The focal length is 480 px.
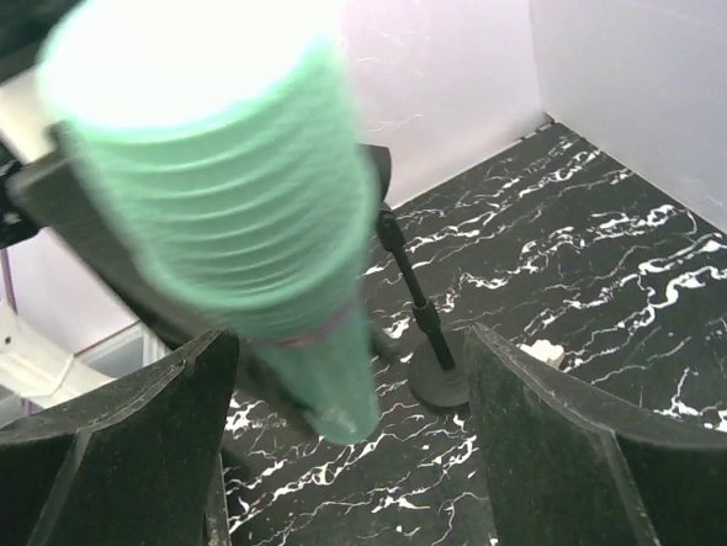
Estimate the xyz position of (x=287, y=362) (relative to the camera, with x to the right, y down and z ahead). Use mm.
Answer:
(-20, 23, 125)

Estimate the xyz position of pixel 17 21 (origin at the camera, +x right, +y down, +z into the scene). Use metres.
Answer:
(-0.096, -0.070, 0.130)

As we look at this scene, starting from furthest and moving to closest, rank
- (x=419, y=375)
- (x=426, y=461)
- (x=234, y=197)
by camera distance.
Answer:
(x=419, y=375), (x=426, y=461), (x=234, y=197)

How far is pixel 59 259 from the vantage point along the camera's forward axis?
77.4cm

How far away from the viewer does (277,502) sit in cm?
57.6

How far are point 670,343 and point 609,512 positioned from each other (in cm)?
55.9

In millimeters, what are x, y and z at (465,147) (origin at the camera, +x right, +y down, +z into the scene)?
(184, -228, 878)

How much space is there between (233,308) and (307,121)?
0.119 ft

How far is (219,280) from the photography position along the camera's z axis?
7.6cm

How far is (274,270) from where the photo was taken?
0.074m

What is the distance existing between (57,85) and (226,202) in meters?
0.027

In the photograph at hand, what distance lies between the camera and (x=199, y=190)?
2.37 inches

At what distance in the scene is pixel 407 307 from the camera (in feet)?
2.283

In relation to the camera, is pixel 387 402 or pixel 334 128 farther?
pixel 387 402

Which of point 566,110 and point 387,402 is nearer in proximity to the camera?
point 387,402

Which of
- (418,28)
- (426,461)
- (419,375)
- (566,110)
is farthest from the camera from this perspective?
(566,110)

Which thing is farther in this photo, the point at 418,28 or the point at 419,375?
the point at 418,28

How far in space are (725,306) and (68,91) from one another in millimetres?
653

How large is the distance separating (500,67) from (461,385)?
53.6 cm

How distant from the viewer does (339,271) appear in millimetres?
82

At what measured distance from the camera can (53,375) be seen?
1.626 feet

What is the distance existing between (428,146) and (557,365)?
45.3cm

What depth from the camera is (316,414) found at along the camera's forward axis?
0.534ft
